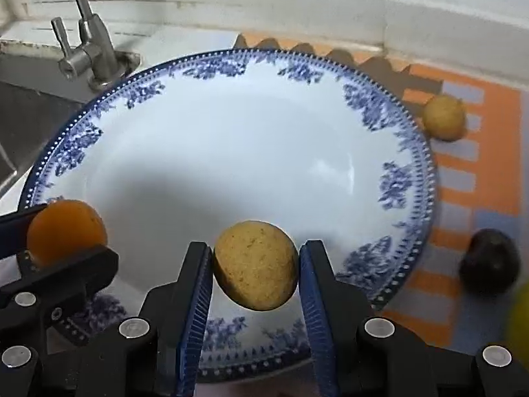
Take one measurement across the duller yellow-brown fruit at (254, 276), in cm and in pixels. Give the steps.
Actual span: about 2.7 cm
Edge pixels: (253, 311), (258, 221)
Span in the image = sqrt((258 - 253)^2 + (311 - 221)^2) = 90 px
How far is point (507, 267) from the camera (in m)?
0.126
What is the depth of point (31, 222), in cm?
14.8
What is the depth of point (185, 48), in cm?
32.1
